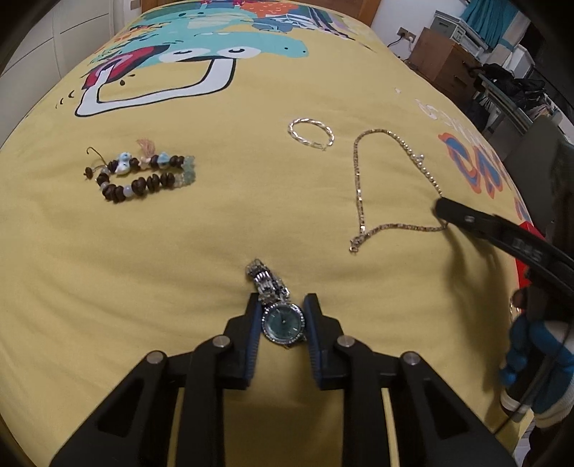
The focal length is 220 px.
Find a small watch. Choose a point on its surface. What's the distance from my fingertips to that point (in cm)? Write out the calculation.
Where the fingertips would meet: at (283, 299), depth ≈ 13.1 cm
Small watch: at (283, 320), depth ≈ 10.6 cm
Ahead = object depth − fingertip depth = 10.6 − 13.1 = -2.5 cm
Right of the fingertips ≈ 0.0 cm
Down from the fingertips ≈ 0.4 cm
Straight-line distance = √(ahead² + right² + down²) = √((-2.5)² + 0.0² + 0.4²) = 2.5 cm
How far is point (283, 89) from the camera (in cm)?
19.4
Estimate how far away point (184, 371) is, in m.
0.066
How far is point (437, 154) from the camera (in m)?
0.205
